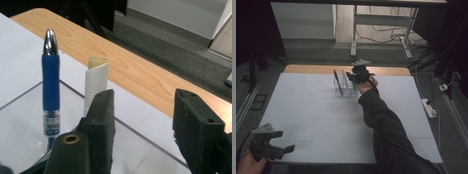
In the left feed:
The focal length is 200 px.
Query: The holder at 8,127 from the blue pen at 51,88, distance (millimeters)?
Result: 132 millimeters.
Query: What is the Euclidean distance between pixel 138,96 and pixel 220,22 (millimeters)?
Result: 1480 millimeters.
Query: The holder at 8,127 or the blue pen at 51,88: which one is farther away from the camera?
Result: The holder.
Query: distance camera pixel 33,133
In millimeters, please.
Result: 231 millimeters.
